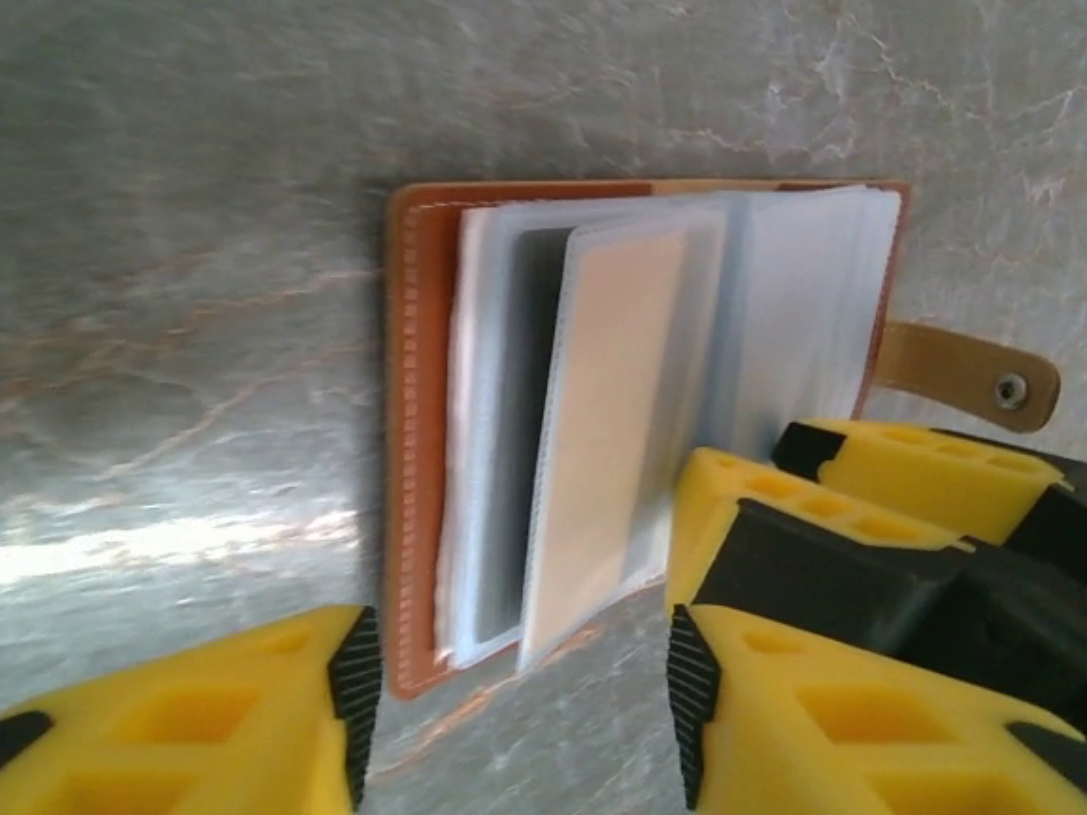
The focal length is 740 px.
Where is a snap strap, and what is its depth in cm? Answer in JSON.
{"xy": [969, 378], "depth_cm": 20.4}
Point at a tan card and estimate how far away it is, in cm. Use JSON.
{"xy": [621, 410], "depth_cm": 15.4}
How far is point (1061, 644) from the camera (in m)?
0.11
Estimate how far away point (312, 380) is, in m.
0.13
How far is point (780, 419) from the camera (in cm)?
20.0
